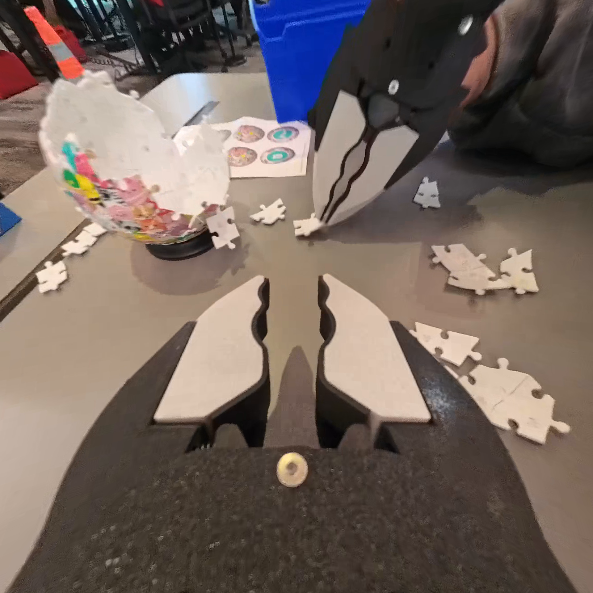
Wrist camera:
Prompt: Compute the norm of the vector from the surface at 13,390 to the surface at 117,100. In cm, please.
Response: 24.5 cm

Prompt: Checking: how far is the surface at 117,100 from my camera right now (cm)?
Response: 21.0 cm

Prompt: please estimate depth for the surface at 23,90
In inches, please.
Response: 107.1 in

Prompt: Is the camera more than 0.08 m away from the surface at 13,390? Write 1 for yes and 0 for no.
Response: 1

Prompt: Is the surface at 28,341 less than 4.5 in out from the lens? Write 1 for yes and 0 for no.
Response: 0

